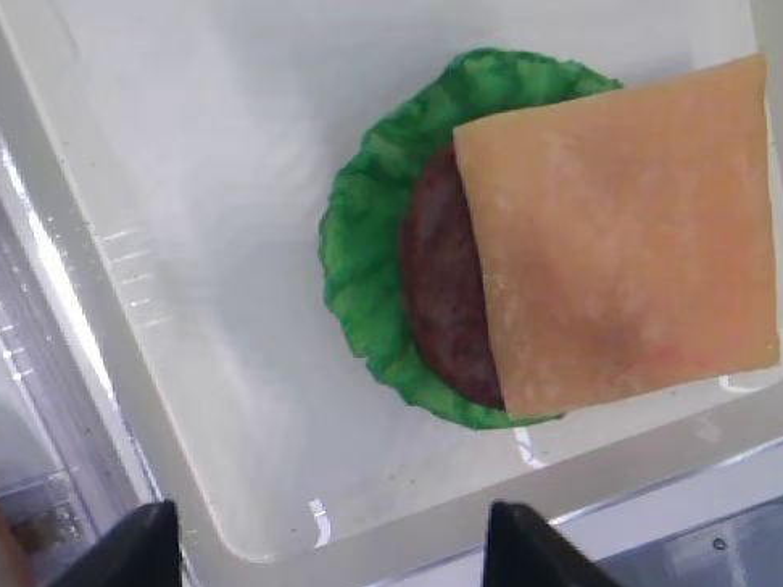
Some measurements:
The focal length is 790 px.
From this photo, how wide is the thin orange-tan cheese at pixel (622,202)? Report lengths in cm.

~7.9 cm

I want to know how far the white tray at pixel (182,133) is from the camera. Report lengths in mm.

~253 mm

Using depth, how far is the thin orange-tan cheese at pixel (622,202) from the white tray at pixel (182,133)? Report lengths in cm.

~13.5 cm

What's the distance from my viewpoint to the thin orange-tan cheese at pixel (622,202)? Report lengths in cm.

~21.7 cm

